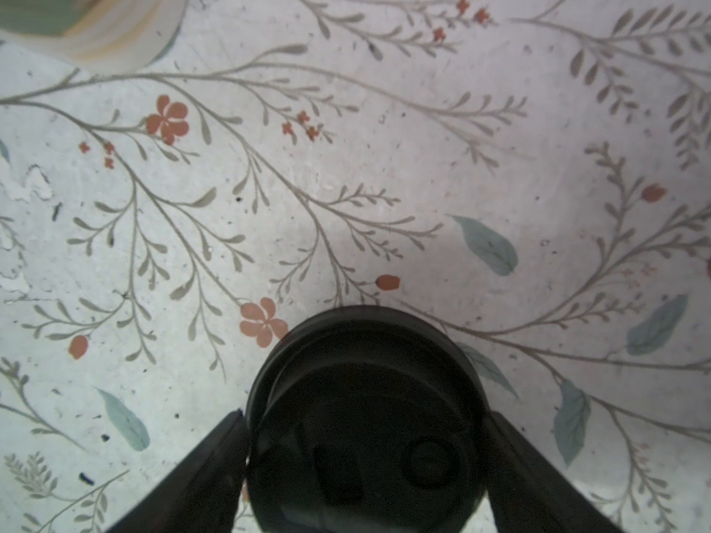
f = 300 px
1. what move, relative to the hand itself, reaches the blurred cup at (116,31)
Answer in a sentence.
7.4cm left, 10.5cm up and 4.3cm forward to get there.
